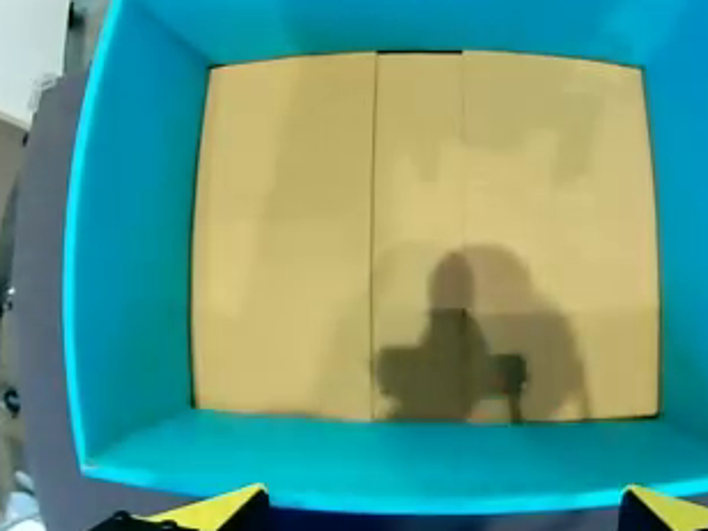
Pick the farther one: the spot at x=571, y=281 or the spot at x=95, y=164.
spot at x=571, y=281

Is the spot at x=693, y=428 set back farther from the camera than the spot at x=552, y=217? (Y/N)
N

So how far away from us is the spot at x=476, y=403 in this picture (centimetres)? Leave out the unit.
32.3

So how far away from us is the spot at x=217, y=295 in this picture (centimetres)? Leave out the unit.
36.6

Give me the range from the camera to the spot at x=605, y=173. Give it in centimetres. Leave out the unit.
31.9

